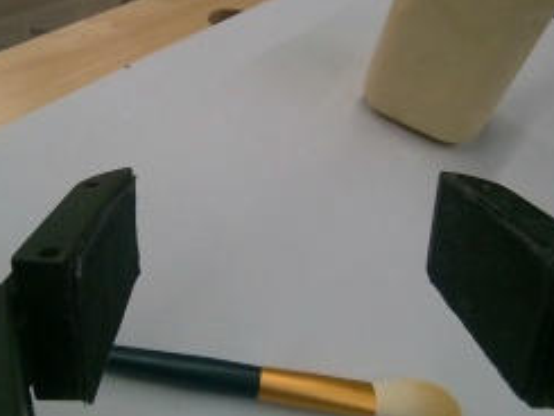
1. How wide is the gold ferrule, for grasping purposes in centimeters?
That'd be about 1.4 cm.
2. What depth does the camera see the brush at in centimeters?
The camera is 18.9 cm from the brush.
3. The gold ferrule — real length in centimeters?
It's 4.4 cm long.
